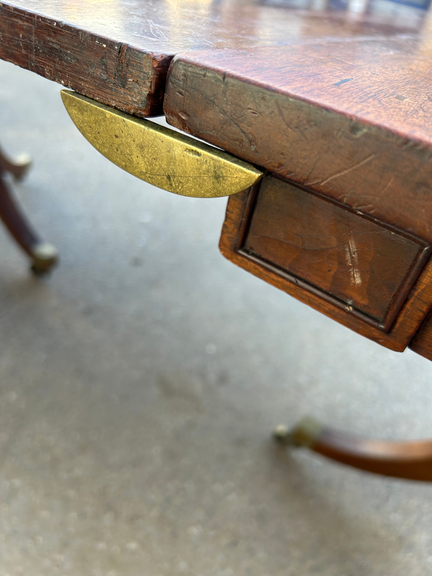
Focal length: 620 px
Along the camera's viewing axis, how much farther is the brass foot cap at (299, 433) than the tarnished brass plate at (159, 152)?
A: 366 millimeters B: 81 millimeters C: 172 millimeters D: 38 millimeters
A
i need the depth for the point at (227, 163)
A: 210 millimeters B: 136 millimeters C: 324 millimeters
C
camera to the point at (7, 345) longer than camera to the point at (301, 276)?
A: No B: Yes
B
distance the brass foot cap at (299, 433) and the tarnished brass plate at (159, 152)
A: 799 millimeters B: 260 millimeters C: 148 millimeters D: 456 millimeters
D
Checking: how far is the point at (7, 345) from the point at (301, 276)?
A: 3419 millimeters B: 1886 millimeters C: 1040 millimeters D: 574 millimeters
D
Is the point at (292, 345) nearer than 2000 millimeters to the camera or not?
A: Yes B: No
A
Estimate, in the real 3D scene, the distance from the point at (292, 345) to the point at (227, 163).
A: 1251 millimeters B: 627 millimeters
B
